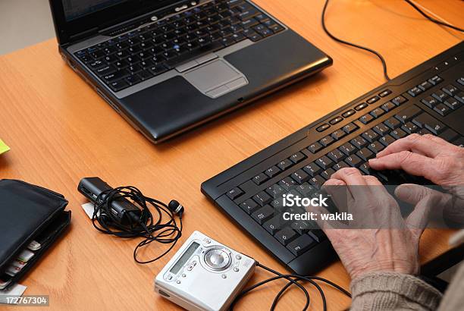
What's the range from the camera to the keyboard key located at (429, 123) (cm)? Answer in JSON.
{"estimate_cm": 93.5}
